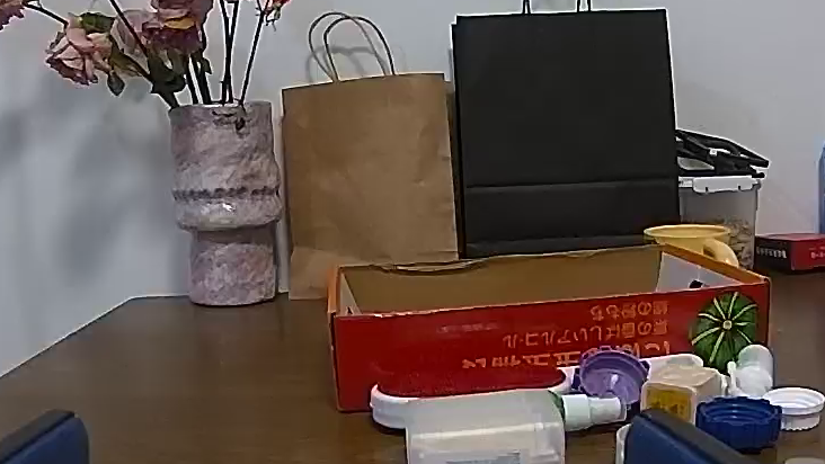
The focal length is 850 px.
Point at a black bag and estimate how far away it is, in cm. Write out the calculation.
Position in the image: (566, 101)
Endpoints: (457, 99), (672, 87)
Span in pixels = √((672 - 457)² + (99 - 87)²) = 215 px
Physical span ≈ 25.5 cm
Distance from the camera = focal length · physical span / span in pixels = 850 · 25.5 / 215 = 100.8 cm
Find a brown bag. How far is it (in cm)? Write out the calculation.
Position in the image: (365, 146)
Endpoints: (284, 157), (450, 148)
Span in pixels = √((450 - 284)² + (157 - 148)²) = 166 px
Physical span ≈ 20.9 cm
Distance from the camera = focal length · physical span / span in pixels = 850 · 20.9 / 166 = 107.0 cm
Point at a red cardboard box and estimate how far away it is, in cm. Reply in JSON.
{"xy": [404, 324], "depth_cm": 57.5}
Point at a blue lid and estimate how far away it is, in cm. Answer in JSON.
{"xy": [747, 426], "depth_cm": 43.7}
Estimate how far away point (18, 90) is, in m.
1.117
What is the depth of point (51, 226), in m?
1.131
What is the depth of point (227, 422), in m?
0.576
